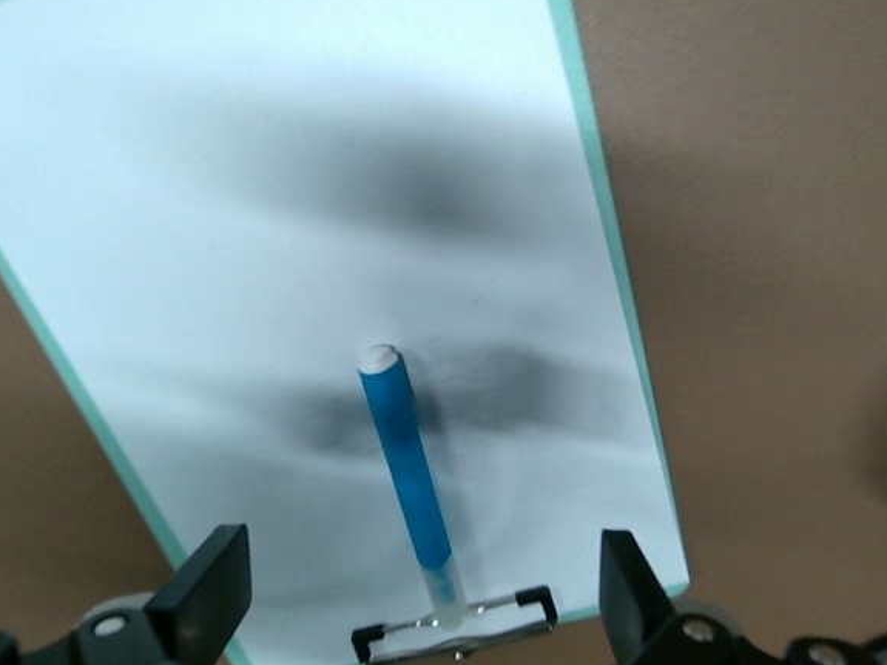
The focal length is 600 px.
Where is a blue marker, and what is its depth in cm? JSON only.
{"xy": [409, 479], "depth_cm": 23.4}
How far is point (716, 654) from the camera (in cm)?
9.8
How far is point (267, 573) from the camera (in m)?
0.268
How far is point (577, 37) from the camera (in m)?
0.194
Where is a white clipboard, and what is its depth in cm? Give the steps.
Position in the image: (283, 185)
Opposite edges: (44, 350), (617, 232)
Size in the image = √((617 - 44)² + (350 - 232)²) = 585 px
Physical size ≈ 22.3 cm
Distance from the camera = focal length × physical size / size in the image = 600 × 22.3 / 585 = 22.9 cm
